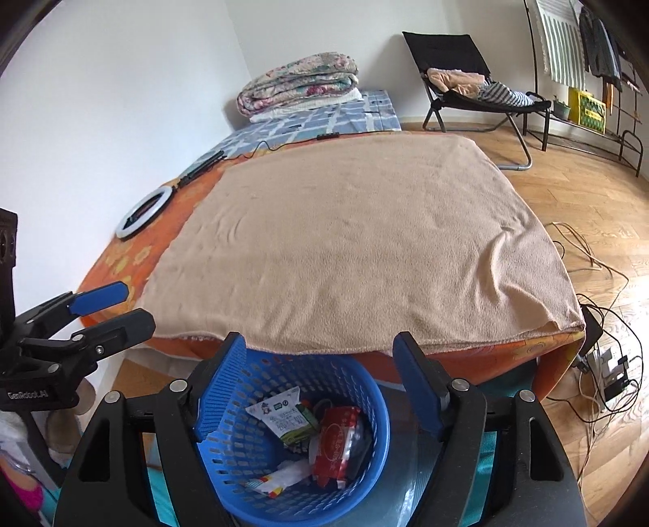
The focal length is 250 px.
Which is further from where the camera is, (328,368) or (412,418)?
(412,418)

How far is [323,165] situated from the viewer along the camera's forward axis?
50.4 cm

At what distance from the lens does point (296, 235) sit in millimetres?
355

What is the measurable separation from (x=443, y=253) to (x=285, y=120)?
120.9cm

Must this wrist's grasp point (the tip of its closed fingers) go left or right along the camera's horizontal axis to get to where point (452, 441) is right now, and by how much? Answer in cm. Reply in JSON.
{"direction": "right", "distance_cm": 3.5}

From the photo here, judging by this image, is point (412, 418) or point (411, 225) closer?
point (411, 225)

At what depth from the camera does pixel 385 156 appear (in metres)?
0.48

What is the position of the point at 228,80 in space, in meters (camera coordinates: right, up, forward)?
(-0.617, 1.287, 1.250)

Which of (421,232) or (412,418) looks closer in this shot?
(421,232)

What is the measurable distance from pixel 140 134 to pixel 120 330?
42.96 inches

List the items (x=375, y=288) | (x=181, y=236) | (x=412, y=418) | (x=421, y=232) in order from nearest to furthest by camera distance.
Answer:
(x=375, y=288) → (x=421, y=232) → (x=412, y=418) → (x=181, y=236)

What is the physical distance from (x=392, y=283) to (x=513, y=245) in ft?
0.58

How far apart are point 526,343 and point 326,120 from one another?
1.04 m

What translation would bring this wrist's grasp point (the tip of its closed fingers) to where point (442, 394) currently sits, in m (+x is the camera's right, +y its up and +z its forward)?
(0.039, -0.004, -0.062)

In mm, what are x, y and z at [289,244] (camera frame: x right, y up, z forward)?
(-42, 35, 344)

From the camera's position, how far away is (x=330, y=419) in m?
0.39

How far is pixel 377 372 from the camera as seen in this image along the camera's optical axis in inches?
11.06

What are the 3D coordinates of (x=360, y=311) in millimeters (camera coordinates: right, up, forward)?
(42, -43, 250)

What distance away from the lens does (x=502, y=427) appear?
56mm

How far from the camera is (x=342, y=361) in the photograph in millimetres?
272

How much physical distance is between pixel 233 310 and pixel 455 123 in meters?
1.99

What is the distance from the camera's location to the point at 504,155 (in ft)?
3.32

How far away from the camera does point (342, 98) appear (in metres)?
1.17

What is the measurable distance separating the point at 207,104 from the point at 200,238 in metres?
1.22

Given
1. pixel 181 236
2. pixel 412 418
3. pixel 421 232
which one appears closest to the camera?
pixel 421 232

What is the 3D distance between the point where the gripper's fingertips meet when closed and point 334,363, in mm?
197

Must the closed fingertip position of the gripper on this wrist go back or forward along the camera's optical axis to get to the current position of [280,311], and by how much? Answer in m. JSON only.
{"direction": "forward", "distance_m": 0.145}
